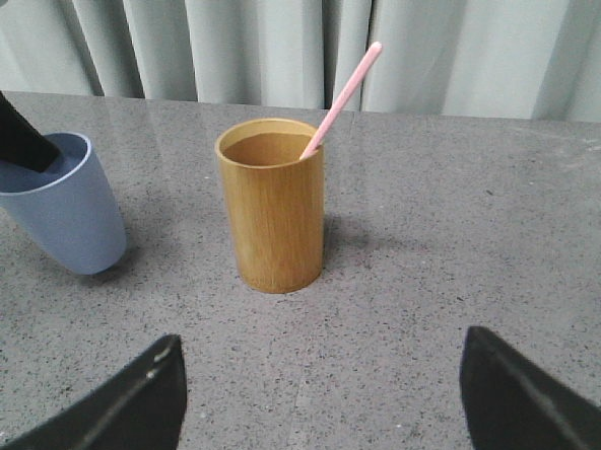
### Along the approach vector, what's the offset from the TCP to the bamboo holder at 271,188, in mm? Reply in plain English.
Counting only the direction the gripper points, the bamboo holder at 271,188 is ahead of the jaw tips by 248 millimetres.

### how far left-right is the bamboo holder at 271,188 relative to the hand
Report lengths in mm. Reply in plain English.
The side offset from the fingertips to the bamboo holder at 271,188 works out to 41 millimetres to the left.

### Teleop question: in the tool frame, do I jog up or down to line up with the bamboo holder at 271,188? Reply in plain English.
In the gripper's own frame, pointing straight at the bamboo holder at 271,188 requires the gripper to move down.

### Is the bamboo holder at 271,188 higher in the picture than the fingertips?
Yes.

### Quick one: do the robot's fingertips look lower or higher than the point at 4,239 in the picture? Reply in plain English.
In the picture, the robot's fingertips appear lower than the point at 4,239.

